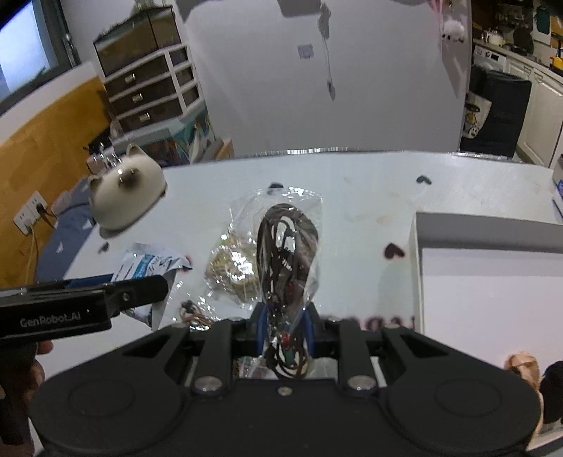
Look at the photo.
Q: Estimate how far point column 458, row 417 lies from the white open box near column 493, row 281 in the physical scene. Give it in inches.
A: 12.1 inches.
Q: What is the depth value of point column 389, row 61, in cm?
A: 76.5 centimetres.
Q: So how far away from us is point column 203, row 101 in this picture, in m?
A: 0.995 metres.
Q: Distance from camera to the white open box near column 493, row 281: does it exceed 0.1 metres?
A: Yes.
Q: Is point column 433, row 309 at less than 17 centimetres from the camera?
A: No.
